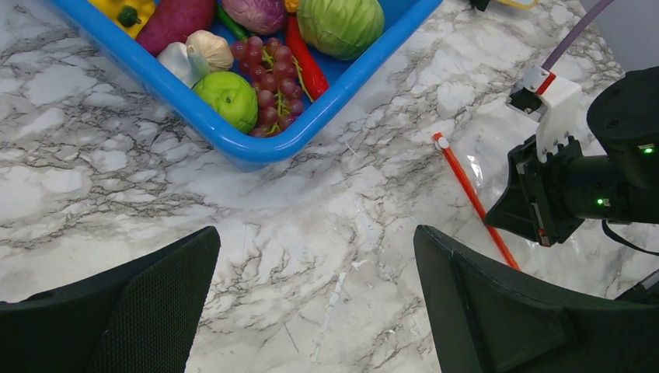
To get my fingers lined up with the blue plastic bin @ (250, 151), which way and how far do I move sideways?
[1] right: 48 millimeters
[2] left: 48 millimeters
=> [2] left: 48 millimeters
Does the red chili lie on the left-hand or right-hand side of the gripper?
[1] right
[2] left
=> [2] left
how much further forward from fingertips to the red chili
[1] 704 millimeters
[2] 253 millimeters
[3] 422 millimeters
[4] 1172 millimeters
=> [2] 253 millimeters
